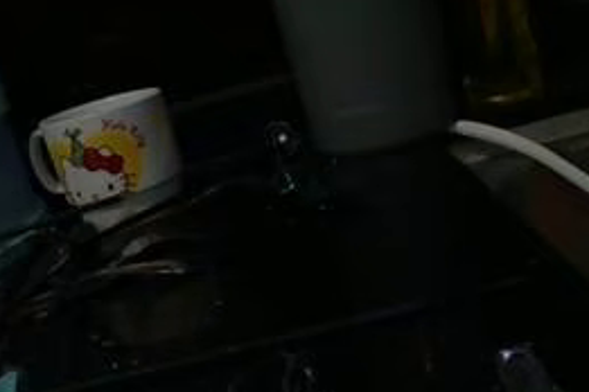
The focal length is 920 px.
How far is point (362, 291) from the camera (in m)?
0.421
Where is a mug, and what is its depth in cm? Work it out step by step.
Location: (107, 152)
Edge pixels: (88, 104), (125, 216)
Apparent size = sqrt((125 - 88)**2 + (216 - 104)**2) = 118 px
True size ~ 7.9 cm
Distance = focal length * true size / apparent size = 920 * 7.9 / 118 = 61.6 cm
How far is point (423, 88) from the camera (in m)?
0.665
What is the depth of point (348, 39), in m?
0.643
